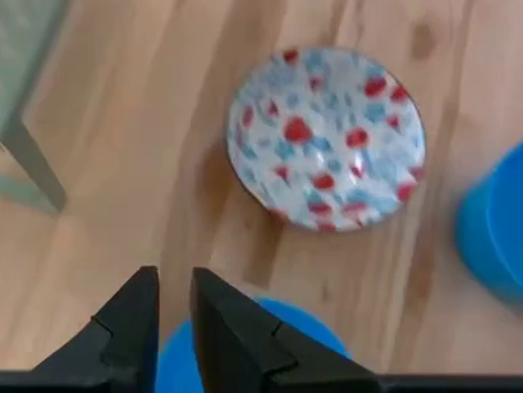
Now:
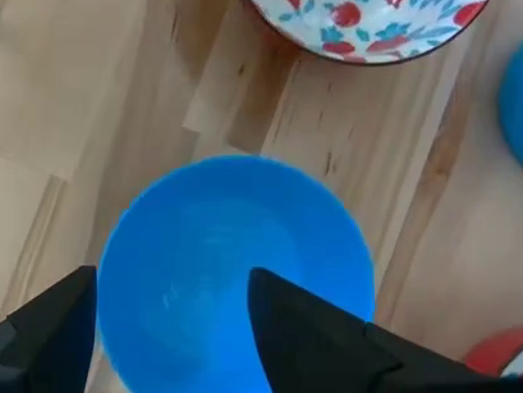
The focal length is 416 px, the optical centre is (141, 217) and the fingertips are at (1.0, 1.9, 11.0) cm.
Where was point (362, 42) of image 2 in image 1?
[337, 204]
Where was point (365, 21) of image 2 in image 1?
[338, 186]
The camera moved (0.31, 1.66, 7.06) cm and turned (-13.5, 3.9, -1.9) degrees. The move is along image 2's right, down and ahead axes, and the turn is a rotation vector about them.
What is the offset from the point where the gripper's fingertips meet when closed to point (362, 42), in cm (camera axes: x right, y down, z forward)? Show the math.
Same point in image 1: (337, 204)
Lens distortion: small
Without the rotation = (337, 204) rotated by (13.5, -3.9, 1.9) degrees = (311, 111)
Shift in y = 111 − 42 = 69 px
Pixels from centre = 111 − 217 = -106 px
Depth = (focal length × move down − pixels from centre × move ahead) ÷ shift = (416 × 1.66 − (-106) × 7.06) ÷ 69 = (690.56 − (-748.36)) ÷ 69 = 1438.92 ÷ 69 = 20.9 cm
Right of the camera = (x − centre x) × depth ÷ focal length = (362 − 141) × 20.9 ÷ 416 = 11.1 cm
Down from the camera = (y − centre y) × depth ÷ focal length = (42 − 217) × 20.9 ÷ 416 = -8.8 cm
From the fingertips = (right, down, depth) − fingertips = (11.1, -8.8, 20.9) − (1.0, 1.9, 11.0) = (10.1, -10.7, 9.9) cm
Between the fingers? no
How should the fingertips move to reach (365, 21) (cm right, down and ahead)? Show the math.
Same point in image 1: (338, 186)
Lens distortion: small
Without the rotation = (338, 186) rotated by (13.5, -3.9, 1.9) degrees = (315, 93)
Shift in y = 93 − 21 = 72 px
Pixels from centre = 93 − 217 = -124 px
Depth = (focal length × move down − pixels from centre × move ahead) ÷ shift = (416 × 1.66 − (-124) × 7.06) ÷ 72 = (690.56 − (-875.44)) ÷ 72 = 1566 ÷ 72 = 21.8 cm
Right of the camera ≈ 11.9 cm
Down from the camera ≈ -10.4 cm
From the fingertips = (right, down, depth) − fingertips = (11.9, -10.4, 21.8) − (1.0, 1.9, 11.0) = (10.9, -12.3, 10.8) cm
Between the fingers? no
